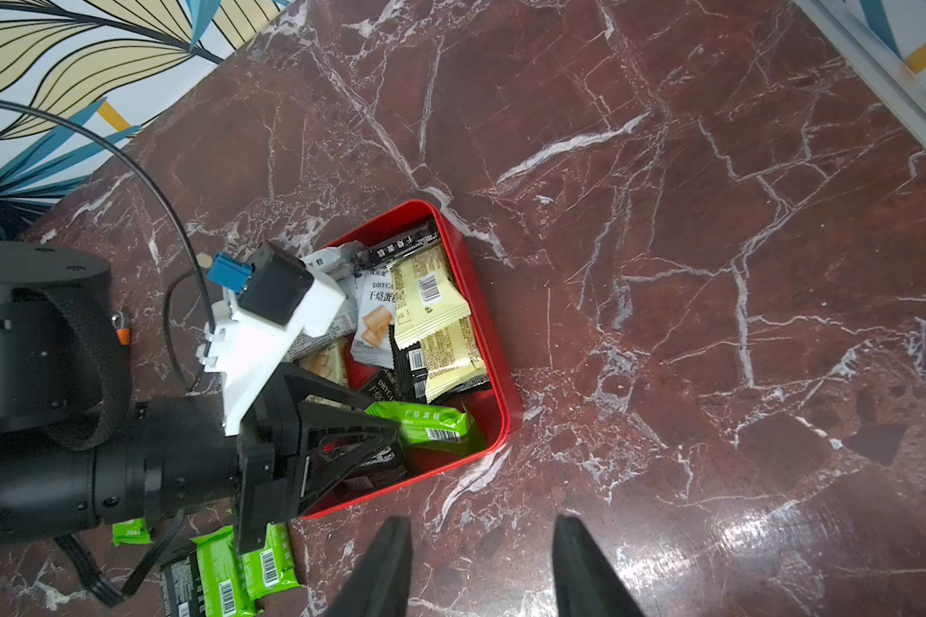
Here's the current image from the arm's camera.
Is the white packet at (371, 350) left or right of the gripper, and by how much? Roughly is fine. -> 91 mm to the left
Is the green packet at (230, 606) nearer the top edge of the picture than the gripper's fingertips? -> no
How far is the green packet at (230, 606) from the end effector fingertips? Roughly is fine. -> 387 mm
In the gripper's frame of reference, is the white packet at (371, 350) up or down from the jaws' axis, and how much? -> 81 mm down
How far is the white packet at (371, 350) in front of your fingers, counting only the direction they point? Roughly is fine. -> 212 mm
